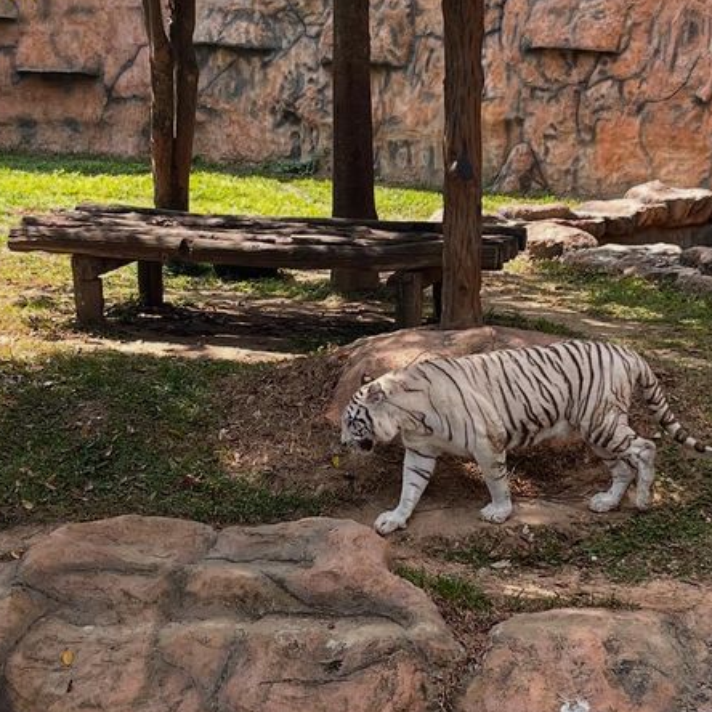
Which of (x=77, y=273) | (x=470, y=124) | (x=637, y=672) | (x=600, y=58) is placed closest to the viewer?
(x=637, y=672)

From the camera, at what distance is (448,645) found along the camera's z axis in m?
4.00

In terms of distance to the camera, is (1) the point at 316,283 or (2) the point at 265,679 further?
(1) the point at 316,283

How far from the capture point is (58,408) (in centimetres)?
638

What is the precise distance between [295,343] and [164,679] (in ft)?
13.3

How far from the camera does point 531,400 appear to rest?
202 inches

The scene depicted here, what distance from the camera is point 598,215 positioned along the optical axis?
1205 cm

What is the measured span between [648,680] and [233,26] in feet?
48.3

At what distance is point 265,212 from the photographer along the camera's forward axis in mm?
13083

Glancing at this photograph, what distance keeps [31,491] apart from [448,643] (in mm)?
2349

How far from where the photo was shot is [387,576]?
428cm

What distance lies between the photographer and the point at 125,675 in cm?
396

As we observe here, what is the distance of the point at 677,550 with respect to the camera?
4846mm

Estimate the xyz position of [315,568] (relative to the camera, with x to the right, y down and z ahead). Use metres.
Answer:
(-0.14, 0.74, 4.32)

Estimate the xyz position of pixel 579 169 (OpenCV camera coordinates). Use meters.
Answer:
(2.82, -2.35, 15.36)

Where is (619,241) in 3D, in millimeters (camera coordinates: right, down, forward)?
(2654, -1153, 12270)

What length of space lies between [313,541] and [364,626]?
538 millimetres

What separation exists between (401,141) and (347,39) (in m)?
7.00

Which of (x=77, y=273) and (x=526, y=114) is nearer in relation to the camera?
(x=77, y=273)

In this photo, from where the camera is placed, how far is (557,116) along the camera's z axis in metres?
15.4

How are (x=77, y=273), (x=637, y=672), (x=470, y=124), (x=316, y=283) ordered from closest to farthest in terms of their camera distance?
(x=637, y=672), (x=470, y=124), (x=77, y=273), (x=316, y=283)

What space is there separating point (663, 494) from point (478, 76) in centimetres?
246

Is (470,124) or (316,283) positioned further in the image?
(316,283)
